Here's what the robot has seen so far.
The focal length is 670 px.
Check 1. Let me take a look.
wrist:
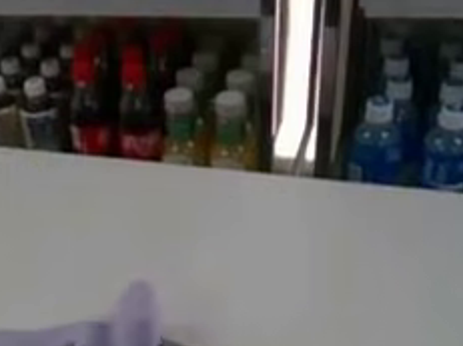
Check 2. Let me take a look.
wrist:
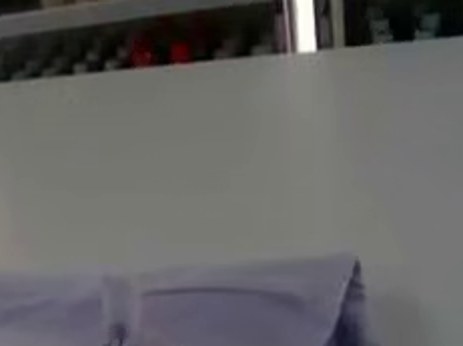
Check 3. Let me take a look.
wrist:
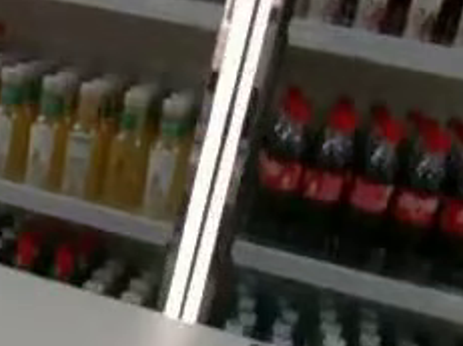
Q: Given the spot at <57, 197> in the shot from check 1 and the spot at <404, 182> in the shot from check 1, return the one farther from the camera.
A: spot at <404, 182> in the shot from check 1
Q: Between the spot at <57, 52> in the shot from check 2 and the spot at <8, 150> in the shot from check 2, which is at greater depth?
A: spot at <57, 52> in the shot from check 2
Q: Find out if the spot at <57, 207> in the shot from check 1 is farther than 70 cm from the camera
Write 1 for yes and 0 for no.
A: 0
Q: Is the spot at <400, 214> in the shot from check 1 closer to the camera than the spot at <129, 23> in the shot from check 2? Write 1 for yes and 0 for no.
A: 1
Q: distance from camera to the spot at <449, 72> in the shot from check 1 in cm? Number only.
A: 92.8
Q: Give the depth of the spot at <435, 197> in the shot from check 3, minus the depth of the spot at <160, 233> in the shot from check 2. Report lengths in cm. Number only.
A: 66.8
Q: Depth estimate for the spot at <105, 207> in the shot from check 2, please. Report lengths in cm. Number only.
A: 45.0
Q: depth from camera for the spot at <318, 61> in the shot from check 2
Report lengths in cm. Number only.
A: 59.5
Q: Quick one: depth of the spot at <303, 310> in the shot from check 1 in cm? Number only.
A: 25.1
